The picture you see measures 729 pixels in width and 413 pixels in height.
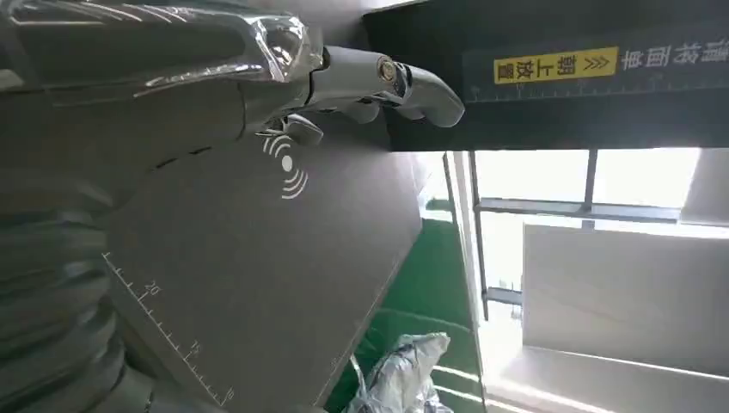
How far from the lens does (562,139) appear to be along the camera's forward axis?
0.34 metres

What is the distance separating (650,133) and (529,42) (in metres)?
0.12

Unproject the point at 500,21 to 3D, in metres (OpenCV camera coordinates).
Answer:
(0.110, -0.158, 0.309)

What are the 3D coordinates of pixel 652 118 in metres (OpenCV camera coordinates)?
(0.227, -0.073, 0.294)

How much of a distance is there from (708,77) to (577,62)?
3.43 inches

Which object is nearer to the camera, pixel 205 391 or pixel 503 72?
pixel 205 391

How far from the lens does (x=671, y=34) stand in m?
0.26

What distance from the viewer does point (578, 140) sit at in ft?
1.08

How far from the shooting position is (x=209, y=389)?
21.5 cm

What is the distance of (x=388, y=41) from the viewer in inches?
14.28

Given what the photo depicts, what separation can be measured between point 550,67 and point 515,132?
0.213 ft

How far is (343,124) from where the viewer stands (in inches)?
13.90

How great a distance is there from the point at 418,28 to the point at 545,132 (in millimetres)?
153

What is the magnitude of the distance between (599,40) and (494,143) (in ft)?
0.39

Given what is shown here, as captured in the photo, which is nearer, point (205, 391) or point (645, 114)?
point (205, 391)

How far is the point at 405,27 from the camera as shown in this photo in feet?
1.14

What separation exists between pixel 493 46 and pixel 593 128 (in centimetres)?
11.3

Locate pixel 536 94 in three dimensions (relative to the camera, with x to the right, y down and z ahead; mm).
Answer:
(147, -102, 325)

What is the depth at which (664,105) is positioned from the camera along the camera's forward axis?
0.28m

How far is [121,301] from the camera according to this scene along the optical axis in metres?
0.17
